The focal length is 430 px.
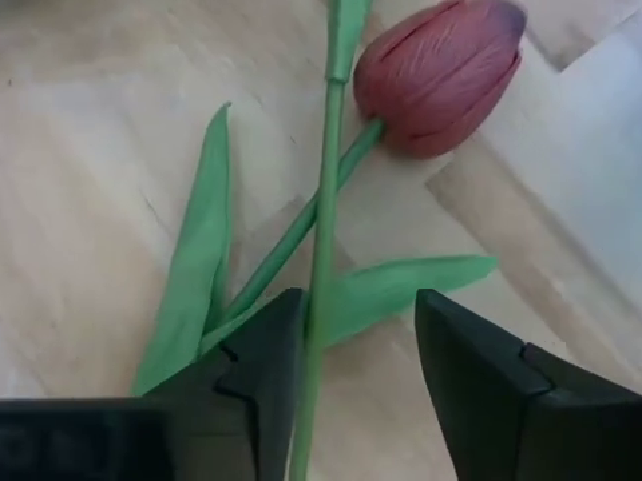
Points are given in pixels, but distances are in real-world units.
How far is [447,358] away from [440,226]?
53 mm

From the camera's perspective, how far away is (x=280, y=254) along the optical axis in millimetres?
117

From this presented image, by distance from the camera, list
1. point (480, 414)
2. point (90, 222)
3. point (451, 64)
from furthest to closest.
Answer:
point (90, 222) > point (451, 64) > point (480, 414)

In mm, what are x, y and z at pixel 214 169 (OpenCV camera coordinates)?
(-30, -20, 123)

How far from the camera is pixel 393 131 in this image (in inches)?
4.49

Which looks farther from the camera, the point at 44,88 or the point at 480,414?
the point at 44,88

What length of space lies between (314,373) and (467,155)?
3.05 inches

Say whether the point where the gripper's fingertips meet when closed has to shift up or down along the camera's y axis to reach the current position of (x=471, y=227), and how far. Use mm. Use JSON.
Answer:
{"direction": "up", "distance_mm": 21}

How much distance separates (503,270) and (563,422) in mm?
82

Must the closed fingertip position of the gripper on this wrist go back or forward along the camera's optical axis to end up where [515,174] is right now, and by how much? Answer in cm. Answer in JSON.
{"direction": "forward", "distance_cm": 2.0}

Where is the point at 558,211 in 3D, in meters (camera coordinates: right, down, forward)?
(0.071, -0.009, 0.129)

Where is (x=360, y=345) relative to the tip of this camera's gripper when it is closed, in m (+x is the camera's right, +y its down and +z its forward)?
(-0.001, 0.012, 0.014)

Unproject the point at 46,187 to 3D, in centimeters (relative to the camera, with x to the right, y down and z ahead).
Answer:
(-7.9, -1.5, 12.6)

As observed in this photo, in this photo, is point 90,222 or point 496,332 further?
point 90,222

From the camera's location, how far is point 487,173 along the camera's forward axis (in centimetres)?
12.9

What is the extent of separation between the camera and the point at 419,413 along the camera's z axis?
122mm

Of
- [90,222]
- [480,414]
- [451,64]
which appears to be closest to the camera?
[480,414]

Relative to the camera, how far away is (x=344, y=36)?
0.122 m

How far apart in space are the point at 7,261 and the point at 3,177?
25 mm

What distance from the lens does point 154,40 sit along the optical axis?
131mm

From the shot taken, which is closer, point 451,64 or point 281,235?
point 451,64

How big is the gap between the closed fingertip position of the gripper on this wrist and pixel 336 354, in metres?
0.022

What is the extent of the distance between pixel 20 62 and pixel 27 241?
0.054 meters

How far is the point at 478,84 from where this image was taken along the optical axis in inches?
4.16

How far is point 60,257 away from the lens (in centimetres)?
12.4

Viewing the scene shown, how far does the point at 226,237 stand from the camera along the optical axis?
0.398 ft

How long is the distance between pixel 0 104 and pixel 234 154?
0.071m
